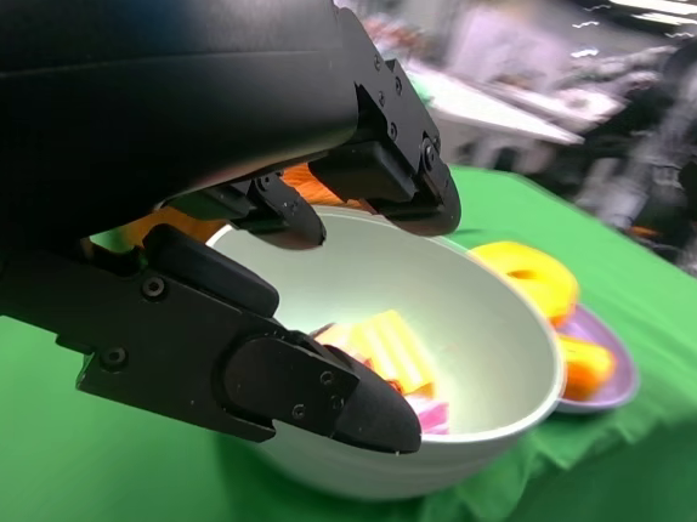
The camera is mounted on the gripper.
Operator: whats closer to the camera the point at (505,158) or the point at (151,454)
Reply in plain English.
Robot: That would be the point at (151,454).
Operator: Distance from the point at (145,446) to the point at (492,515) in inches? Reply in plain English.
Robot: ~7.7 inches
Operator: How far is the point at (492,515) from where the picture was taken in inches? Reply in plain English.
Robot: Close to 10.6 inches.
Operator: Depth reading at the point at (591,351) in inches? Reply in plain English.
Robot: That's 13.4 inches.
Operator: farther from camera: the point at (691,438) than the point at (142,414)? (Y/N)
Robot: Y
Operator: the depth at the point at (145,446) in inches? Reply in plain English.
Robot: The point at (145,446) sits about 9.8 inches away.
Operator: Tell me how far it is between the point at (505,158) and the point at (591,351). Measure in inches. Reply in plain English.
Robot: Around 50.2 inches.
